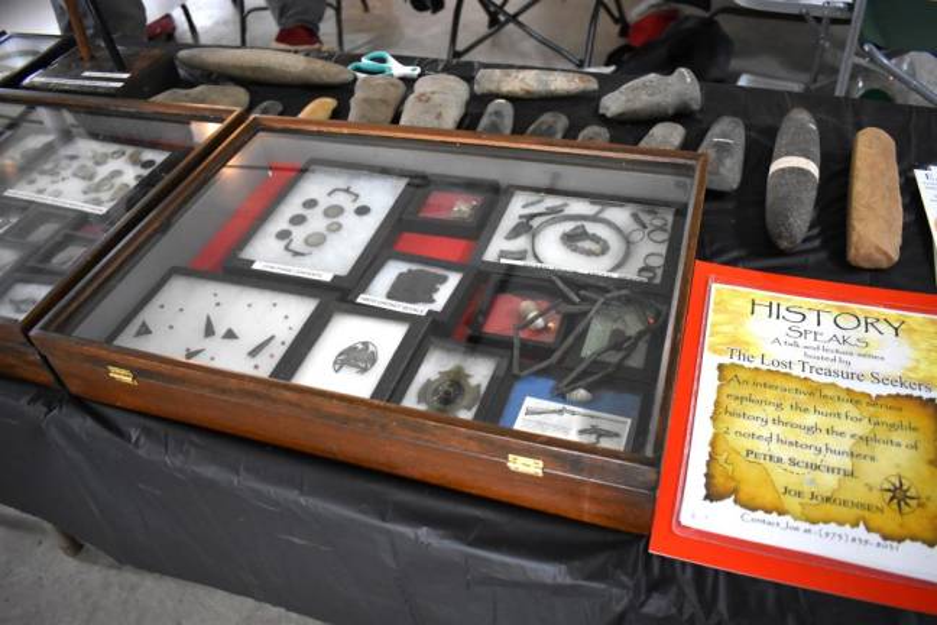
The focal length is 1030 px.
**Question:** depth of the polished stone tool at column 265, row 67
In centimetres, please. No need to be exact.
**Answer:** ~191 centimetres

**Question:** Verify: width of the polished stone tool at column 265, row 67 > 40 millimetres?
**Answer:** yes

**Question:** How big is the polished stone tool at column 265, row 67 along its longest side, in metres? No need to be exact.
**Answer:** ~0.33 metres

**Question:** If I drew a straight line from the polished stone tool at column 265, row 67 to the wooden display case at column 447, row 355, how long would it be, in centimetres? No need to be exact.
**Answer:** ~88 centimetres

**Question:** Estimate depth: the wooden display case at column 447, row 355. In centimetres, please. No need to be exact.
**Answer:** ~128 centimetres

